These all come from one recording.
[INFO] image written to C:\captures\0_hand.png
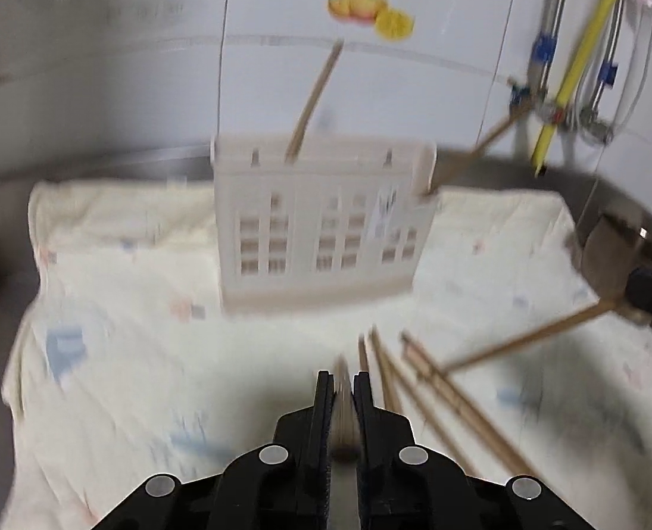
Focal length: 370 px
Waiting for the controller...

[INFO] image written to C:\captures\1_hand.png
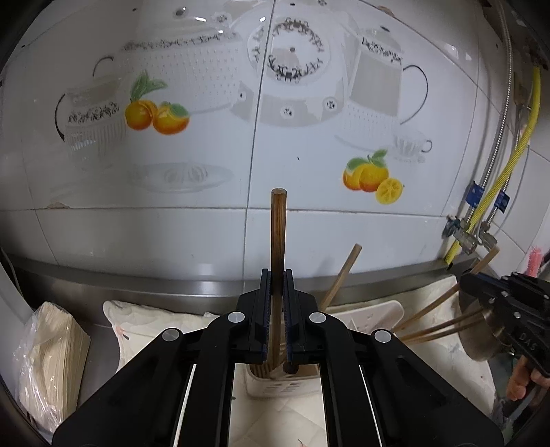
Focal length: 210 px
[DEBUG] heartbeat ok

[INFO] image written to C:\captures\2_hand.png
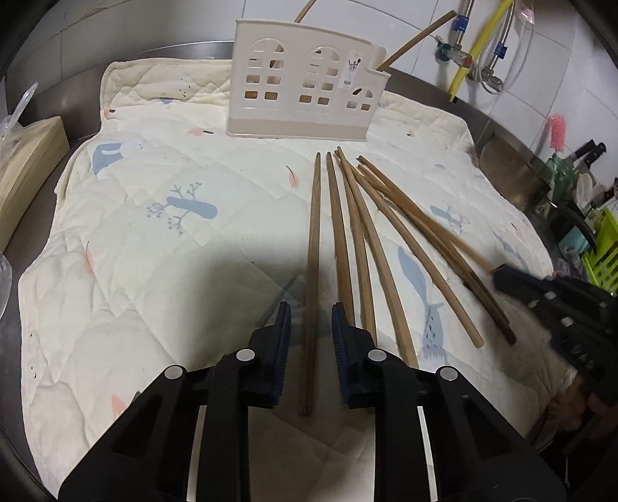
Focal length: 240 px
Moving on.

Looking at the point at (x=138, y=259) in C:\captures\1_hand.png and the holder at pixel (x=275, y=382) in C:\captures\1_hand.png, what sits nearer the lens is the holder at pixel (x=275, y=382) in C:\captures\1_hand.png.
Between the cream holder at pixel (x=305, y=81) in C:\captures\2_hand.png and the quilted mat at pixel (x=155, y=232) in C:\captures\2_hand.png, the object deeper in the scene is the cream holder.
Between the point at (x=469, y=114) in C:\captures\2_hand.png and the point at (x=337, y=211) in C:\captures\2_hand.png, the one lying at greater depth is the point at (x=469, y=114) in C:\captures\2_hand.png.
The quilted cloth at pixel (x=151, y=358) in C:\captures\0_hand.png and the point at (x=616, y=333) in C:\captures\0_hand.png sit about five hundred fifteen millimetres from each other.
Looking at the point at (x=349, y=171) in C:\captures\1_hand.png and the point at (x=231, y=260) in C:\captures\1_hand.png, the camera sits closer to the point at (x=349, y=171) in C:\captures\1_hand.png.
